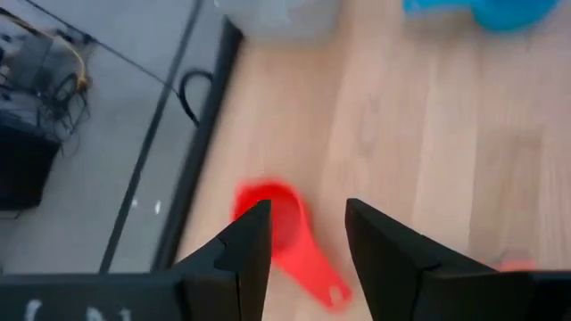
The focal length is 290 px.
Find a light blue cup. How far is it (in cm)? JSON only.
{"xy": [500, 14], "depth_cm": 26.8}
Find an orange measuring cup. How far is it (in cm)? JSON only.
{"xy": [298, 257], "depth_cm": 26.6}
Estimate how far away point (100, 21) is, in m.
2.311
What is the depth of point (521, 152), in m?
0.245
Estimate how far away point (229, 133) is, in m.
0.376
